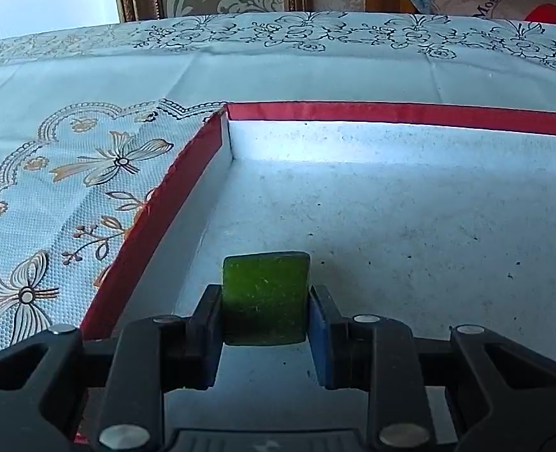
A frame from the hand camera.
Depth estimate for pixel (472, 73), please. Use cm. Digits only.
36.0
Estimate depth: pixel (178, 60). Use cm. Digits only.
40.1
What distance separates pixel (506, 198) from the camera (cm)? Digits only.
22.5
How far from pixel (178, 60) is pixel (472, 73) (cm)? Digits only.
25.7
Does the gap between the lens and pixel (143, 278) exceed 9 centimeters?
Yep.
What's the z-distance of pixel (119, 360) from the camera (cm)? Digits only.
8.3
